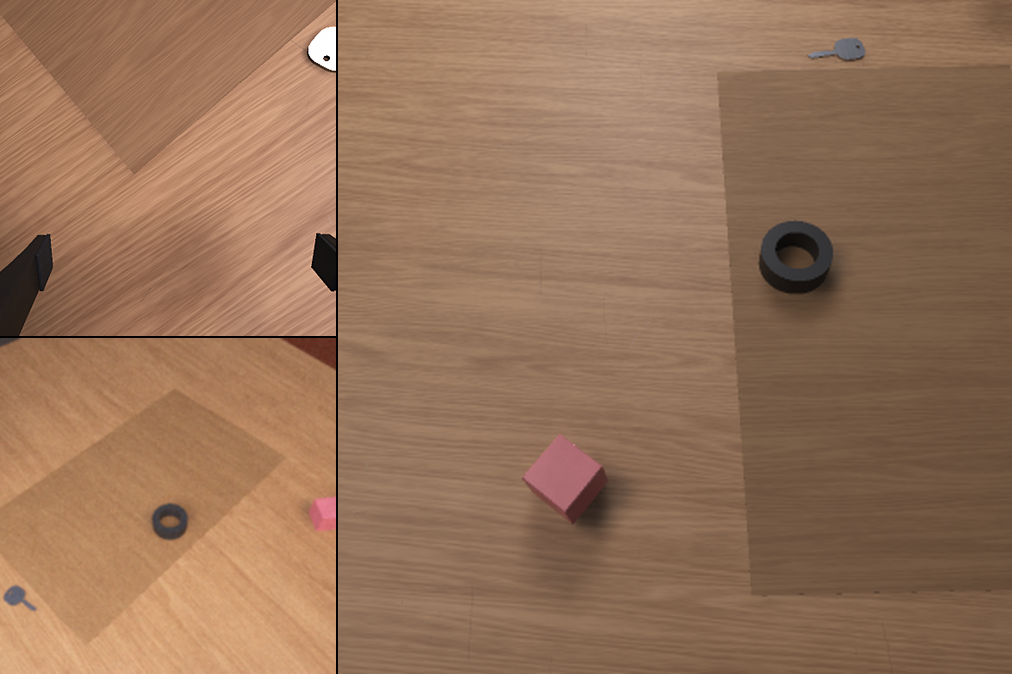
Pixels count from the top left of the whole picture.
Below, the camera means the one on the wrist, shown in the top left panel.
Question: How far is the point at (149,21) away from the point at (92,149)? Give it in metres. Return JSON.
Answer: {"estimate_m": 0.098}

Question: What is the distance between the camera and the point at (85,189)? Give it in metres. Return JSON.
Answer: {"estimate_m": 0.219}

Question: Please estimate how far the point at (115,323) lies from the point at (164,140). Give it in metres. Return JSON.
Answer: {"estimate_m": 0.112}

Question: Estimate the camera's range to the point at (37,158). Give it in metres. Return JSON.
Answer: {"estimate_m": 0.228}

Question: depth of the point at (164,140)
Give it in metres. Return JSON.
Answer: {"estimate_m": 0.218}

